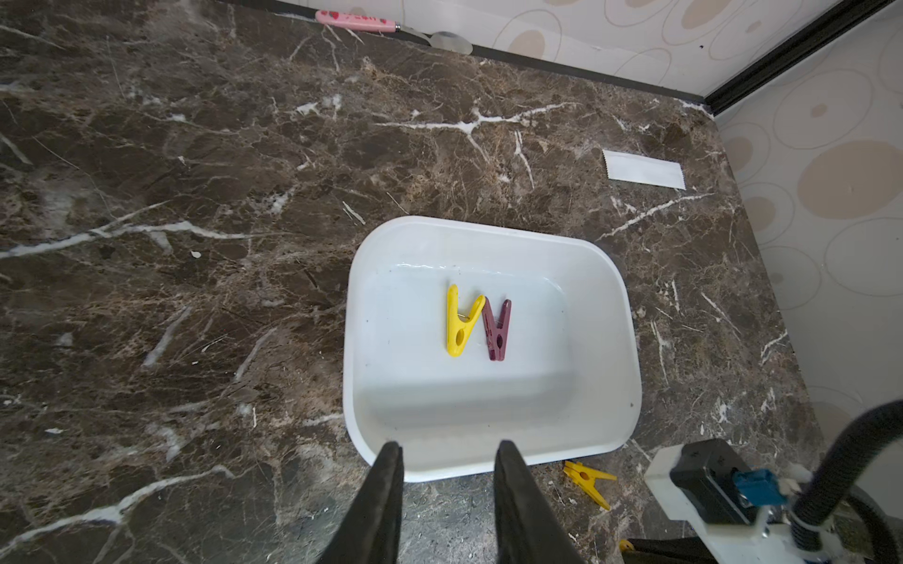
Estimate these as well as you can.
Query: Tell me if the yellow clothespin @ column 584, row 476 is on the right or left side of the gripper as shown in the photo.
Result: right
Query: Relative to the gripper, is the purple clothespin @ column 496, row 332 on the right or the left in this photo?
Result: right
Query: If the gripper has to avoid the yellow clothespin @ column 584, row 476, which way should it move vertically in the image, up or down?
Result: up
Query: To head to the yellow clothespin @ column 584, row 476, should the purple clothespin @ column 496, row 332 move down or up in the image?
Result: down
